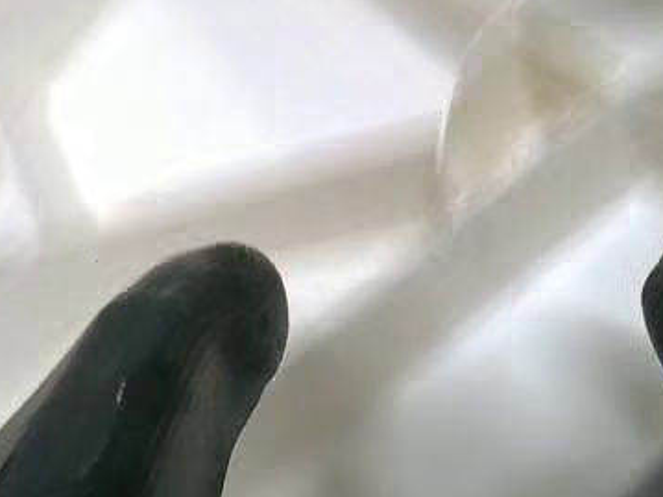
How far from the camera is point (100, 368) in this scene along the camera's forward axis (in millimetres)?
68

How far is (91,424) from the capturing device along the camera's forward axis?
6.2 cm

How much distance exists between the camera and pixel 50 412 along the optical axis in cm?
6.4

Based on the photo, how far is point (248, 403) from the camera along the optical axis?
0.09 m

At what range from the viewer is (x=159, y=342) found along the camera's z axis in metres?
0.07

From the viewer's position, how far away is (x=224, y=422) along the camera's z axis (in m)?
0.08

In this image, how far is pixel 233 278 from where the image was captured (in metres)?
0.09
